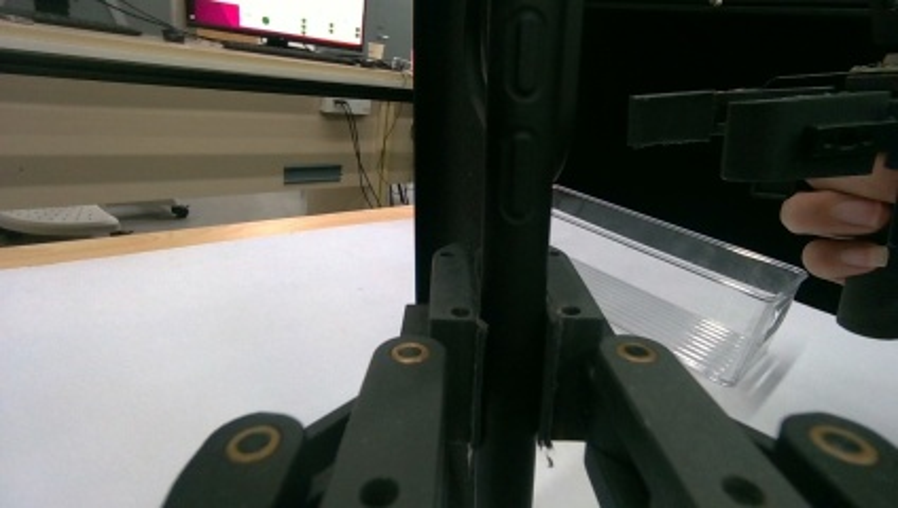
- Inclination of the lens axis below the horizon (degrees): 22
